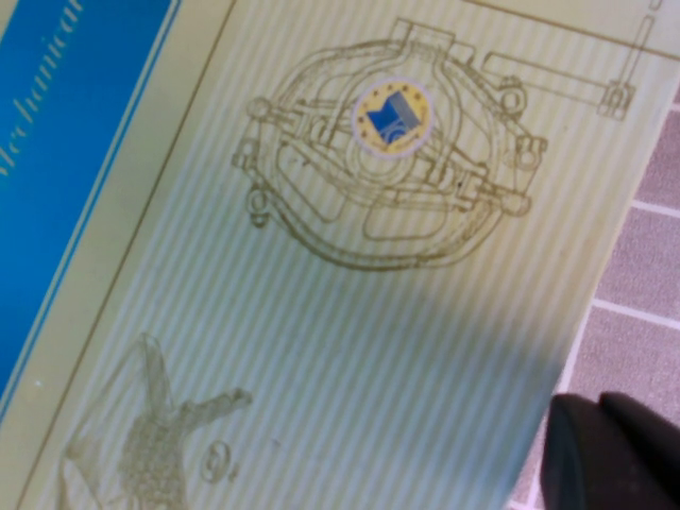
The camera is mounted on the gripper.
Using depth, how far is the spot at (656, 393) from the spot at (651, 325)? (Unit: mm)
24 mm.
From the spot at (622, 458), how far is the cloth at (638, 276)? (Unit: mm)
163 mm.
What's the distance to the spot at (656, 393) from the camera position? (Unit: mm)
230 mm.
